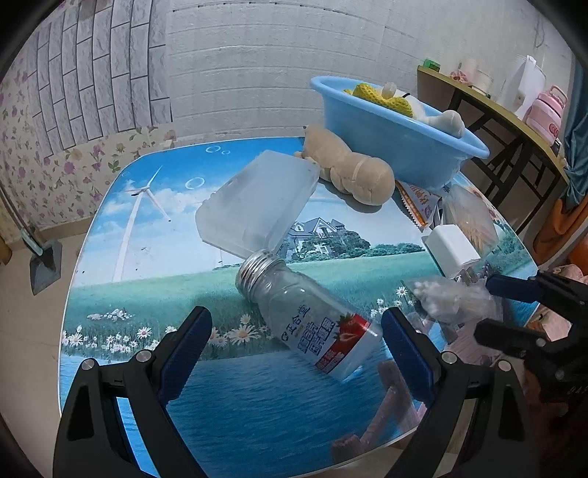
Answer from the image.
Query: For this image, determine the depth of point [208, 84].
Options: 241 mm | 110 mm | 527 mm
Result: 527 mm
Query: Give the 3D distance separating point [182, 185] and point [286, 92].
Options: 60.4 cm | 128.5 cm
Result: 60.4 cm
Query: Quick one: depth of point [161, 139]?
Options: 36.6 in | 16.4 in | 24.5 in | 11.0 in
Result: 24.5 in
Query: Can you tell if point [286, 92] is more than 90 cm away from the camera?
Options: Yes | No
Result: No
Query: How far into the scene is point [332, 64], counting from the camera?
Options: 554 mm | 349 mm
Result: 554 mm
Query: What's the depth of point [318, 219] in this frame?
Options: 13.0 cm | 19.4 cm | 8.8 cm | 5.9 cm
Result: 19.4 cm
